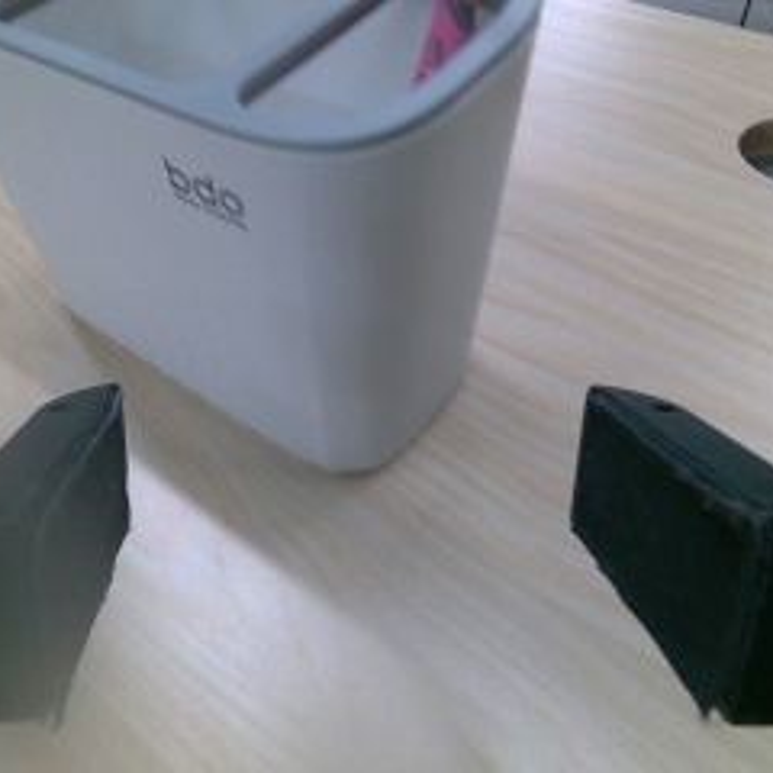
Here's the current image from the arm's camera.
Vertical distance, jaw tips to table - 85 millimetres
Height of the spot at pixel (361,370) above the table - 52 millimetres
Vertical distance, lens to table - 177 millimetres
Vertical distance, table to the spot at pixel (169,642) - 0 millimetres
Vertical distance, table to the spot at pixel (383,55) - 92 millimetres
